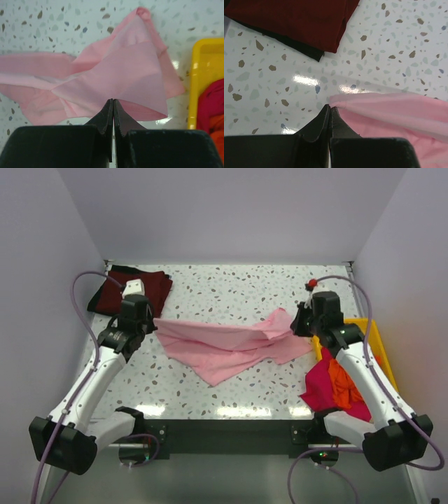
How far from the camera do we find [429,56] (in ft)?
1.217

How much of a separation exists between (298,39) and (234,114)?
233 millimetres

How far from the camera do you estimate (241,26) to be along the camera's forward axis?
13.54 inches

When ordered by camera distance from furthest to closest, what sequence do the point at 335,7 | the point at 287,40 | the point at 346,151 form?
1. the point at 287,40
2. the point at 335,7
3. the point at 346,151

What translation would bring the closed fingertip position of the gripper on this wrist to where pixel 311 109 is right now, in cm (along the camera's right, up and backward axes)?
(-5.8, -3.5, -18.4)

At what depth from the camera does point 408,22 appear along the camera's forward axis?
379mm

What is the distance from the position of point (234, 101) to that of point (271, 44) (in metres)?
0.163

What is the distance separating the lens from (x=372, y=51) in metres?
0.361

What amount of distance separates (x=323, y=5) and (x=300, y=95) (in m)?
0.210

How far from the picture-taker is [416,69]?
1.193 ft

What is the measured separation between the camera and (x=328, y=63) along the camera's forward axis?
348 millimetres

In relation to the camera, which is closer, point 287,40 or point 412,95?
point 287,40

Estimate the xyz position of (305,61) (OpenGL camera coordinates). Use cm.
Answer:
(-8.2, 5.9, -34.5)

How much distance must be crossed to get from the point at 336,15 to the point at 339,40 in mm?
60

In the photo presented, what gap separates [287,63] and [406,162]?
349 mm

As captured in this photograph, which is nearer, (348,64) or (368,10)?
(348,64)

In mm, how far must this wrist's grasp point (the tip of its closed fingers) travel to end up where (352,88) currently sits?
202

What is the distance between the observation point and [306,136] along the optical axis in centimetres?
6.9

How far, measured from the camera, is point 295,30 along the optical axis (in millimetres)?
298

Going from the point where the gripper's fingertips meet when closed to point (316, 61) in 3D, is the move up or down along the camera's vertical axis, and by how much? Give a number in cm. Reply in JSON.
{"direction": "up", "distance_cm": 8.5}

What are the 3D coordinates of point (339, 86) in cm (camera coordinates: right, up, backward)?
(0.3, -0.3, -34.3)

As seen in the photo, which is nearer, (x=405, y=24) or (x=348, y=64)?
(x=348, y=64)

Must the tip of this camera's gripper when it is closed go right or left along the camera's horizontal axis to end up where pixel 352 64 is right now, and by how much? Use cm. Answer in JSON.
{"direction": "right", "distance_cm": 4.5}

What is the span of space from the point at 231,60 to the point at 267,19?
0.460ft

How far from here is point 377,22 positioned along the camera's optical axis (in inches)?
14.64

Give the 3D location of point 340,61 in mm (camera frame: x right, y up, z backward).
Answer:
(5, 62, -351)

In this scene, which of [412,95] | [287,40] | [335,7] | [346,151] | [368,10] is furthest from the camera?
[368,10]
